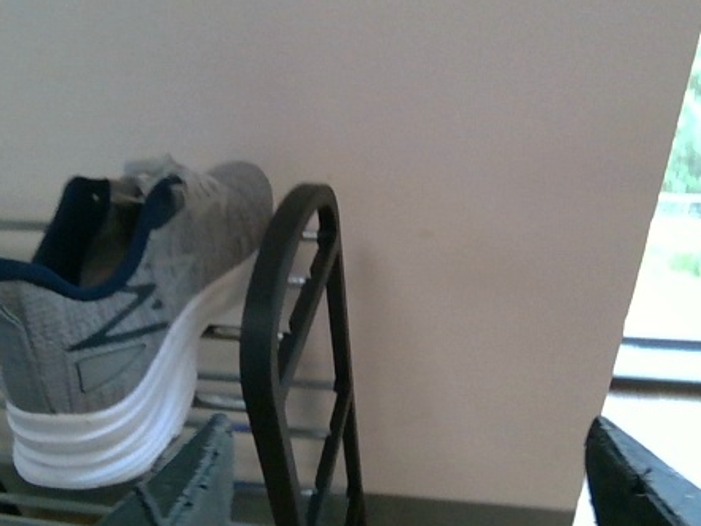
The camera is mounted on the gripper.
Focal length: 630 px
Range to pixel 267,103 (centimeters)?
46.3cm
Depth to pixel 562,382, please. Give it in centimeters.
57.7cm
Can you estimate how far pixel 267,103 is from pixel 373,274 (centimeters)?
16.2cm
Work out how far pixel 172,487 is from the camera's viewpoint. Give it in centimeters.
7.8cm
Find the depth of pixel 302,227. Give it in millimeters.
374mm
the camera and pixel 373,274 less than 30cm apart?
No
